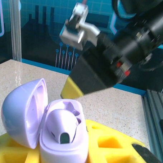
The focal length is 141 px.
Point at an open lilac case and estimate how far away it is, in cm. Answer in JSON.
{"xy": [25, 112], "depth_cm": 5.1}
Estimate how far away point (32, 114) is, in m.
0.063
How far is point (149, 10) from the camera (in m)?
0.195
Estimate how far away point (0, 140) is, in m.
0.063
